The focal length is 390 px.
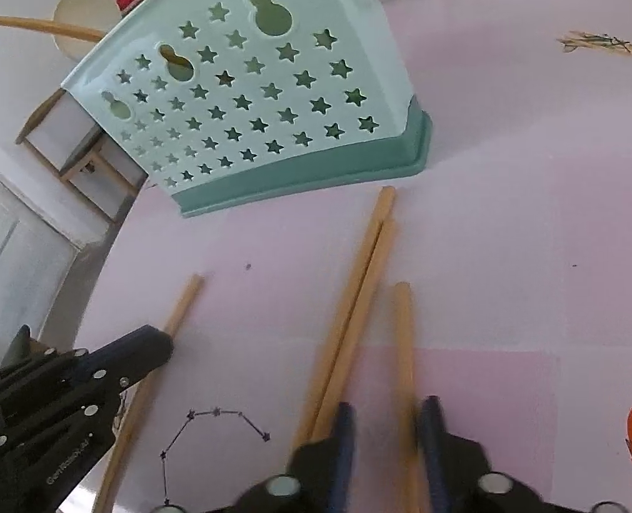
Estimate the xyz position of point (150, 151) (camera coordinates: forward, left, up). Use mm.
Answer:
(228, 108, 70)

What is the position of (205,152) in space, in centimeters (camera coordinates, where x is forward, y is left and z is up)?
(21.9, 6.7, 6.3)

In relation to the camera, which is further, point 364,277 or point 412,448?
point 364,277

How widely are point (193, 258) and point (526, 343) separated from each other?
19.7 centimetres

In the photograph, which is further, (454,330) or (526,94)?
(526,94)

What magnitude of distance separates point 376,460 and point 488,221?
4.18 inches

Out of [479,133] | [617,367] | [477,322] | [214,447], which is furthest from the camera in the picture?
[479,133]

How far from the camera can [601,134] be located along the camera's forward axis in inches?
5.88

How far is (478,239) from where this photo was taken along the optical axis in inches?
5.84

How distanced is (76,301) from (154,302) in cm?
158.4

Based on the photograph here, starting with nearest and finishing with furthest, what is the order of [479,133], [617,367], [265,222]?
[617,367] → [479,133] → [265,222]

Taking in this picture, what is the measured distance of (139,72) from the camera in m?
0.173

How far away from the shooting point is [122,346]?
0.573 feet

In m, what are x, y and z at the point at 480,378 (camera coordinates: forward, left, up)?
(0.115, -0.055, -0.040)

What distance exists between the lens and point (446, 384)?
0.394ft

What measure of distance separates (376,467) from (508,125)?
179 millimetres

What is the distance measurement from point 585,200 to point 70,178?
6.125 feet

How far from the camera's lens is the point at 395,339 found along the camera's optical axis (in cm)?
13.9

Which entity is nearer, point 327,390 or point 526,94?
point 327,390

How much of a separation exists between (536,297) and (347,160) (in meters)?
0.117

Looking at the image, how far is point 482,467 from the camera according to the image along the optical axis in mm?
72

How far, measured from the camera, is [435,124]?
0.207 m

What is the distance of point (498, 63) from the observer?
223mm
